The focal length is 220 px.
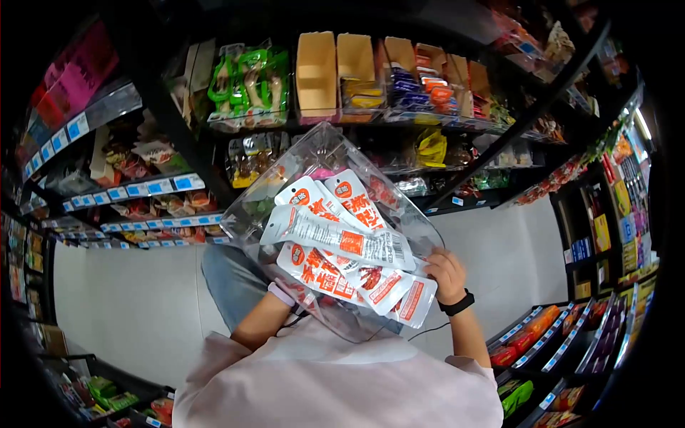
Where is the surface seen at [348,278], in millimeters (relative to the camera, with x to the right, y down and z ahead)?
(28, 120, 331)

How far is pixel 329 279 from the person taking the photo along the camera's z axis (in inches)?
13.39

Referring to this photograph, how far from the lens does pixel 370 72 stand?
43.8 cm

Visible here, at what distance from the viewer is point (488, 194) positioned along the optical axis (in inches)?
41.31

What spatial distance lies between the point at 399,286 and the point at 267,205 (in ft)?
0.859

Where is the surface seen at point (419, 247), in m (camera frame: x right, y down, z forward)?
(0.173, 0.088, 0.397)

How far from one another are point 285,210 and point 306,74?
368 mm

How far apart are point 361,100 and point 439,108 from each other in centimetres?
20.3

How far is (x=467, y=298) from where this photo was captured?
12.75 inches

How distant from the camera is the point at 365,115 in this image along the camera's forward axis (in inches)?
17.63

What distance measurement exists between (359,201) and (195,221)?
1.980 feet

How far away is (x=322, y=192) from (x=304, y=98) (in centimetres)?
25.5

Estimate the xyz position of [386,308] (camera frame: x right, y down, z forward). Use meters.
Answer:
(0.084, 0.162, 0.298)

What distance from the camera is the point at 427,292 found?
0.950 ft

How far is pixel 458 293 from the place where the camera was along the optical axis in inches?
12.01

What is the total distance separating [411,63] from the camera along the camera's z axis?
438 millimetres

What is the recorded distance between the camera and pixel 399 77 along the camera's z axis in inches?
17.16

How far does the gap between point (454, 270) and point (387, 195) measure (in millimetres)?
175
